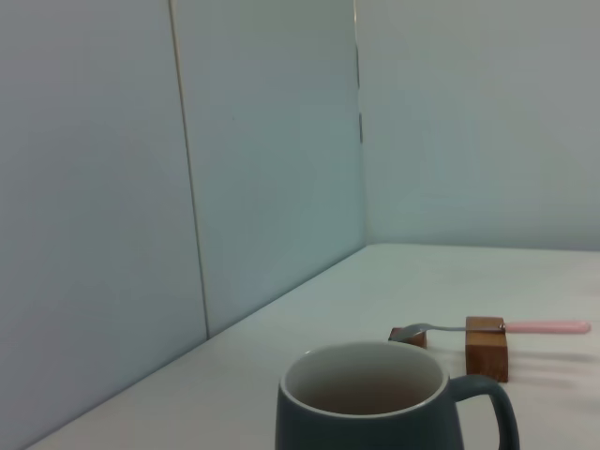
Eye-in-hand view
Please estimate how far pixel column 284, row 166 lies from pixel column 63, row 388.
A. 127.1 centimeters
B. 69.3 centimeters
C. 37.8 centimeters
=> C
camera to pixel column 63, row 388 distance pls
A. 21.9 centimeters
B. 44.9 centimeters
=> B
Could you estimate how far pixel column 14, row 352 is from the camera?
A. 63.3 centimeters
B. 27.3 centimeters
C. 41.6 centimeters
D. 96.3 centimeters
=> C
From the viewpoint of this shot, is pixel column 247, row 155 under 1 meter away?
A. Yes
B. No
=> A
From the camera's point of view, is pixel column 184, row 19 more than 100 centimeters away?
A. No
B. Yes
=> A
